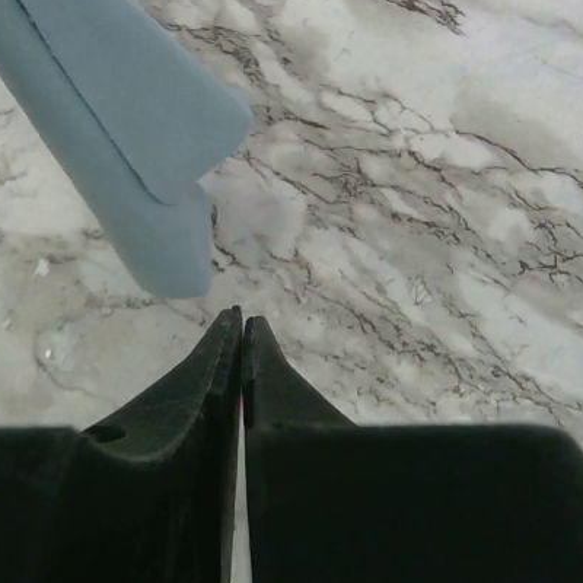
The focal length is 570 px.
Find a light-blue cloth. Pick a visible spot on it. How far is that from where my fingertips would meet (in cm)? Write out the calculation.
Where the fingertips would meet: at (242, 329), depth ≈ 14.9 cm
Light-blue cloth: at (133, 115), depth ≈ 13.3 cm
Ahead = object depth - fingertip depth = 13.3 - 14.9 = -1.6 cm
Right of the fingertips ≈ -2.5 cm
Down from the fingertips ≈ -5.2 cm
Straight-line distance = sqrt(ahead^2 + right^2 + down^2) = sqrt((-1.6)^2 + (-2.5)^2 + (-5.2)^2) = 6.0 cm
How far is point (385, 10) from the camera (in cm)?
25.6
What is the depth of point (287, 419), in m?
0.08
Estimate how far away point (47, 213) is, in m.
0.25
